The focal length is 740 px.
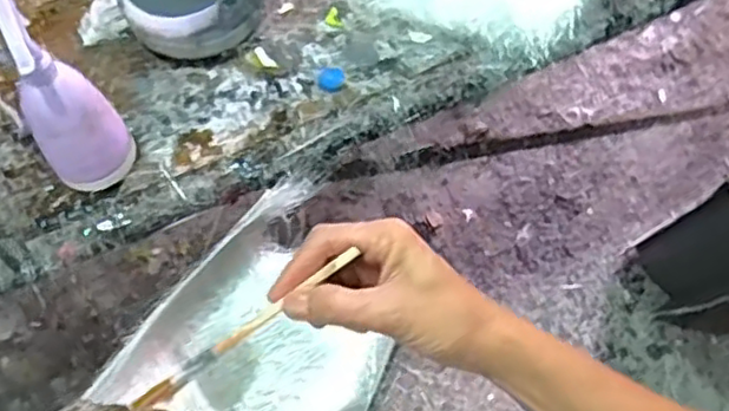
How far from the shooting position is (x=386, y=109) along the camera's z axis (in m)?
0.824

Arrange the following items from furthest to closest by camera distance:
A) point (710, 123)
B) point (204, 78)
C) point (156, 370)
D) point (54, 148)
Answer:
point (710, 123), point (204, 78), point (54, 148), point (156, 370)

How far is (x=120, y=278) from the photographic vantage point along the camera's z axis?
1.480 metres

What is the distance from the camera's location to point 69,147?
2.285ft

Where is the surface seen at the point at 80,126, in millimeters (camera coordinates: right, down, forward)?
(-268, -74, 698)

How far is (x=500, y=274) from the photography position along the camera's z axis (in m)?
1.522

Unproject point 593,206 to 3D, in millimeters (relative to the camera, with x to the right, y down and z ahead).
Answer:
(494, 1, 1589)

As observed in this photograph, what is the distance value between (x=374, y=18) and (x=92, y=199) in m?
0.381

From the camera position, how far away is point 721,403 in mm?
1443

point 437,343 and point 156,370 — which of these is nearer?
point 437,343

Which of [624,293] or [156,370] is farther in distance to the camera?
[624,293]

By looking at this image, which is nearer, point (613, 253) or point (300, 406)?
point (300, 406)

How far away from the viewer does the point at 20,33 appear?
24.84 inches

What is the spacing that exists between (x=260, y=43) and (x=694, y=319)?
110.8 centimetres

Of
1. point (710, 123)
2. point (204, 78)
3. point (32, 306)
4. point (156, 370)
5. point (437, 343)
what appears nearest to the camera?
point (437, 343)

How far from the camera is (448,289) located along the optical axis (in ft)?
1.331

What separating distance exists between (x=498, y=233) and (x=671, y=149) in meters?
0.444

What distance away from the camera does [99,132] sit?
717mm

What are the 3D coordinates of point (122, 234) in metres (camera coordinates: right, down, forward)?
(-0.255, 0.030, 0.776)

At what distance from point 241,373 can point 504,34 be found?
49.6cm

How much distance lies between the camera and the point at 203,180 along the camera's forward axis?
0.798 m

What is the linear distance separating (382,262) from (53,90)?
1.360ft

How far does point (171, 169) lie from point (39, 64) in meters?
0.183
